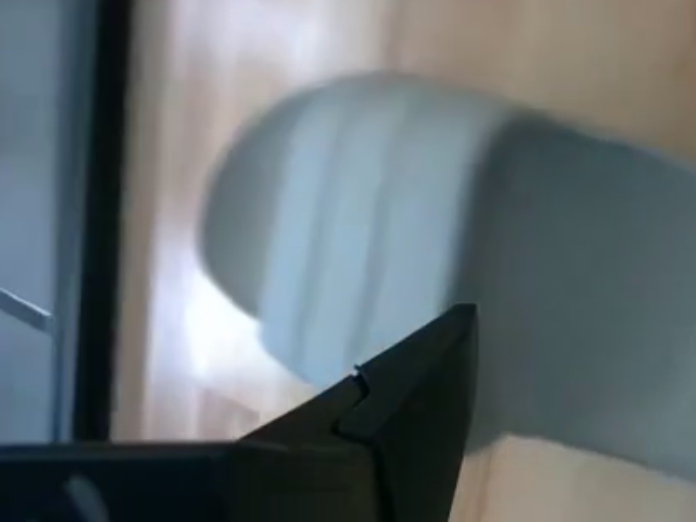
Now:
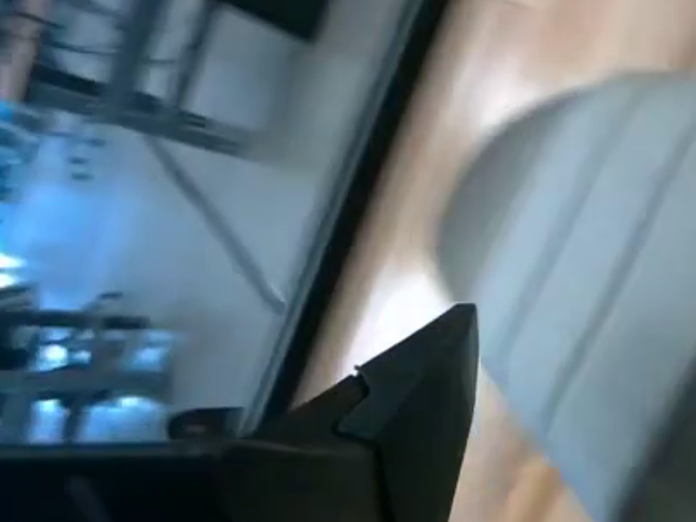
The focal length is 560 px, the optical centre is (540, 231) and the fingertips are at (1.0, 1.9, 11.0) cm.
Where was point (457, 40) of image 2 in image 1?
[158, 24]
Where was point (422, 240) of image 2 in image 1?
[192, 248]
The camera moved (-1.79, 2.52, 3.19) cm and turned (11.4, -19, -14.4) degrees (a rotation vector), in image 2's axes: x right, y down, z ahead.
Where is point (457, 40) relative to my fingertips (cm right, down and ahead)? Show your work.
In image 1: (158, 24)
Lens distortion: small
Without the rotation = (158, 24) rotated by (-11.4, 19, 14.4) degrees = (436, 111)
Shift in y = 111 − 40 = 71 px
Pixels from centre = 111 − 231 = -120 px
Depth = (focal length × move down − pixels from centre × move ahead) / shift = (560 × 2.52 − (-120) × 3.19) / 71 = (1411.2 − (-382.8)) / 71 = 1794 / 71 = 25.3 cm
Right of the camera = (x − centre x) × depth / focal length = (457 − 540) × 25.3 / 560 = -3.7 cm
Down from the camera = (y − centre y) × depth / focal length = (40 − 231) × 25.3 / 560 = -8.6 cm
From the fingertips = (right, down, depth) − fingertips = (-3.7, -8.6, 25.3) − (1.0, 1.9, 11.0) = (-4.7, -10.5, 14.3) cm
Between the fingers? no
